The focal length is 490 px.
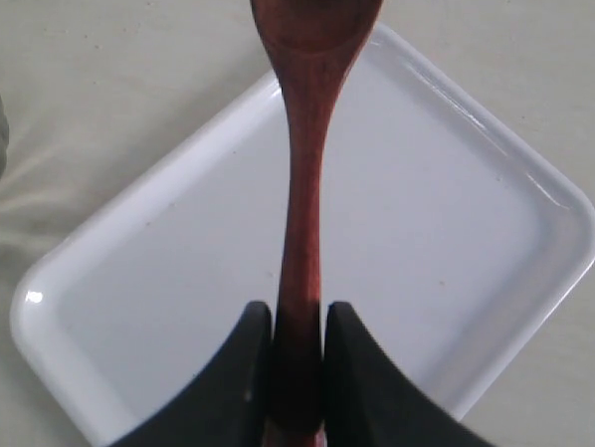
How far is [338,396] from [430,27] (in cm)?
27.0

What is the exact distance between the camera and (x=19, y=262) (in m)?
0.256

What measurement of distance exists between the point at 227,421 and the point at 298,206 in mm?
58

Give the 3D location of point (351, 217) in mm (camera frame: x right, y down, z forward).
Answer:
(30, -3, 266)

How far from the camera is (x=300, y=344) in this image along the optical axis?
4.02 inches

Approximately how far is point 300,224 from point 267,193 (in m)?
0.156

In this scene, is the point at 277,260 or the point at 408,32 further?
the point at 408,32

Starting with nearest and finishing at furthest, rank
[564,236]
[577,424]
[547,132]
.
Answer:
[577,424], [564,236], [547,132]

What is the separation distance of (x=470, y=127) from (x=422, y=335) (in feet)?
0.394

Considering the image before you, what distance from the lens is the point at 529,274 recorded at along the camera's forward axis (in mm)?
258

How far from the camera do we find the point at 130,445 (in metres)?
0.064

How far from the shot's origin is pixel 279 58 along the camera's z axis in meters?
0.134

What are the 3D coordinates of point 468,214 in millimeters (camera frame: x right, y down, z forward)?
(93, -5, 268)

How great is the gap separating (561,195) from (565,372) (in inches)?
3.60

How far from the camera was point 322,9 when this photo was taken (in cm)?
13.4

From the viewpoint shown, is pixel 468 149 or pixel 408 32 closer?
pixel 468 149

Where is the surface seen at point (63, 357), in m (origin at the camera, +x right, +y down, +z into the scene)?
(-0.112, 0.064, 0.240)

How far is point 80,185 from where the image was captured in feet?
0.879

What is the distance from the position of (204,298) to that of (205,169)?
7.0 centimetres

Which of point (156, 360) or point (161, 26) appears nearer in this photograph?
point (156, 360)

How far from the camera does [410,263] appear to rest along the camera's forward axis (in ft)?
0.853

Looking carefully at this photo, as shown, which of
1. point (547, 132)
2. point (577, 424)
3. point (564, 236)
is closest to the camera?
point (577, 424)

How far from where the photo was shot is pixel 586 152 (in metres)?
0.279
